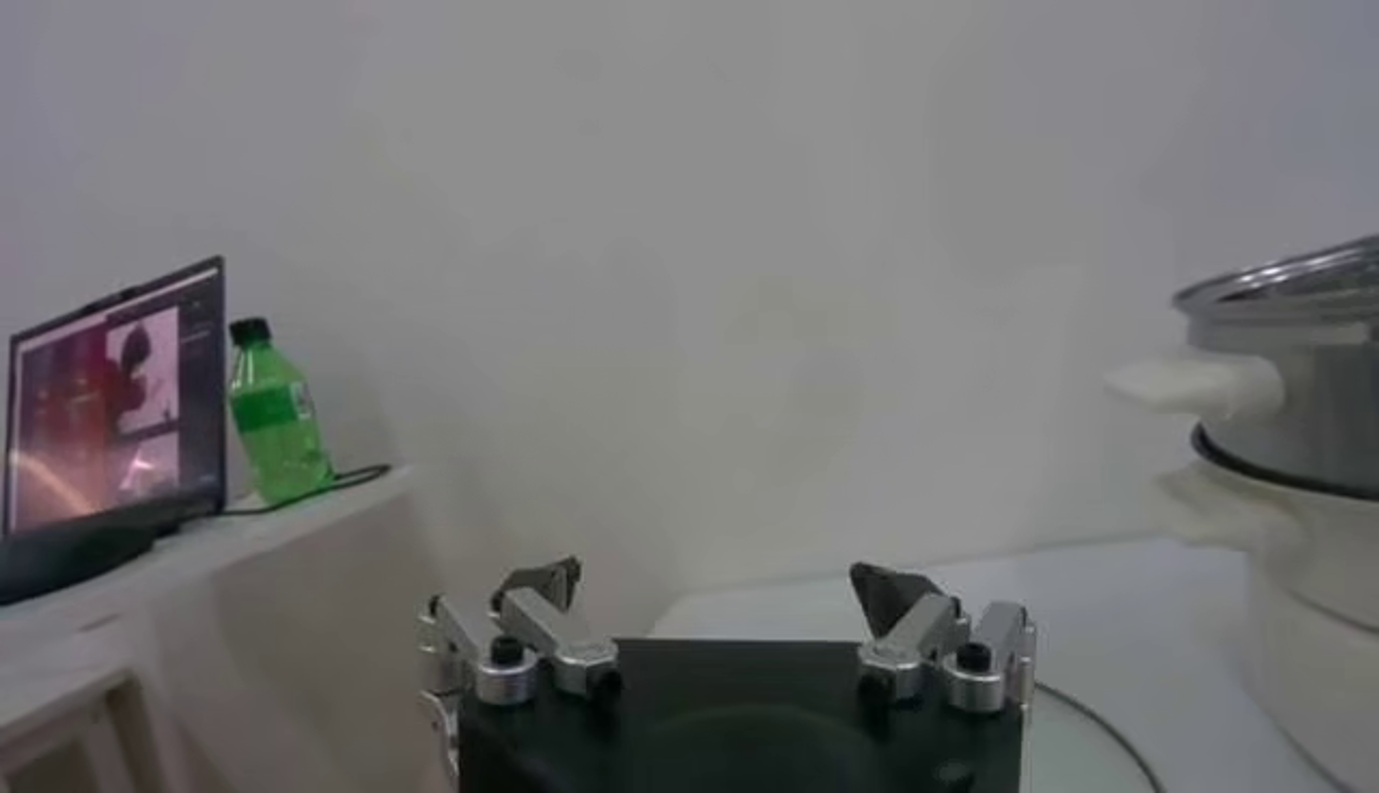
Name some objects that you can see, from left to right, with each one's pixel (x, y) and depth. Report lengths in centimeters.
black laptop: [115, 432], 75.8 cm
green plastic bottle: [272, 408], 62.0 cm
white electric cooking pot: [1278, 369], 27.0 cm

